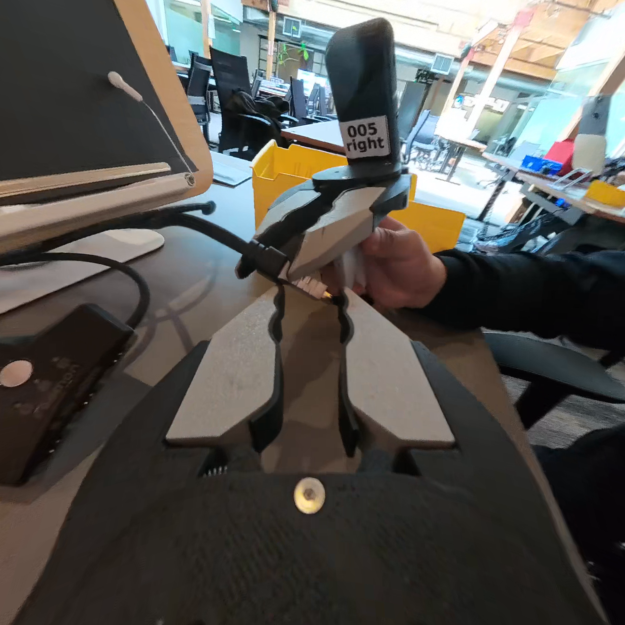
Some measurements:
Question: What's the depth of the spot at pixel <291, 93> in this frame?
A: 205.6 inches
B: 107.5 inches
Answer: B

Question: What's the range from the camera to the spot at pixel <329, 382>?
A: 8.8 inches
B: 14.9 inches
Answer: A

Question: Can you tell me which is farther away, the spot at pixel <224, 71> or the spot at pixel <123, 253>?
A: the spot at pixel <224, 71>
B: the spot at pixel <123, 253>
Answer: A

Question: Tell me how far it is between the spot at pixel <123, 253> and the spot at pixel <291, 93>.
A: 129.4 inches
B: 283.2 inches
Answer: A

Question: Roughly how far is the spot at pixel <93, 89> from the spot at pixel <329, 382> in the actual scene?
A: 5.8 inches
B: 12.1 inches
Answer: B

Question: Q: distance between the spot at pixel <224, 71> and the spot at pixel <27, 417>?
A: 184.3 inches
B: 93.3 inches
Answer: B

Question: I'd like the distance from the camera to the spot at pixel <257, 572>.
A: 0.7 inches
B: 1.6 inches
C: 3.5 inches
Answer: B

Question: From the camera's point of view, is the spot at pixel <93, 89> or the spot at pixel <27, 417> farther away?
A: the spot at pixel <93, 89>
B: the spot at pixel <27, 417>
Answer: A

